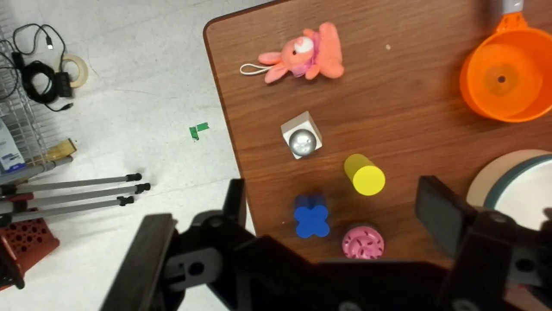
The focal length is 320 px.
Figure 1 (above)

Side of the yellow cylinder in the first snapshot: right.
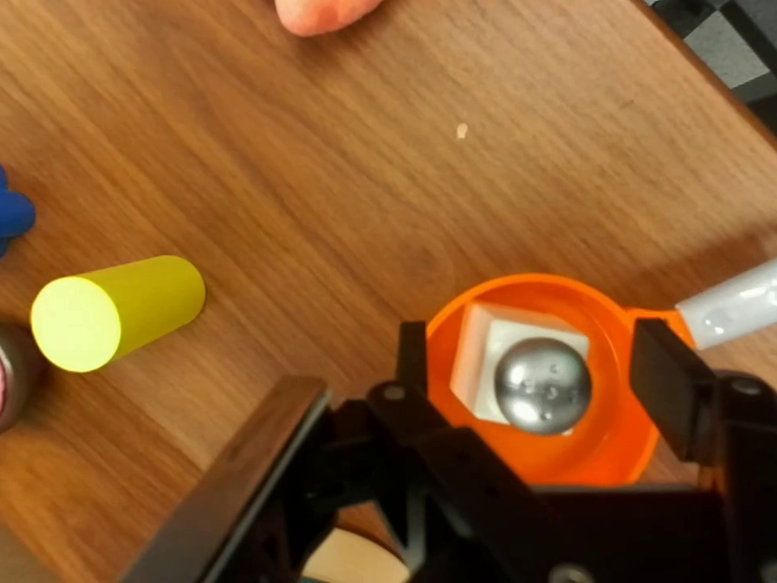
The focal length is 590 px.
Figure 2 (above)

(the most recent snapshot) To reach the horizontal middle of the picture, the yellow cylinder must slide right.
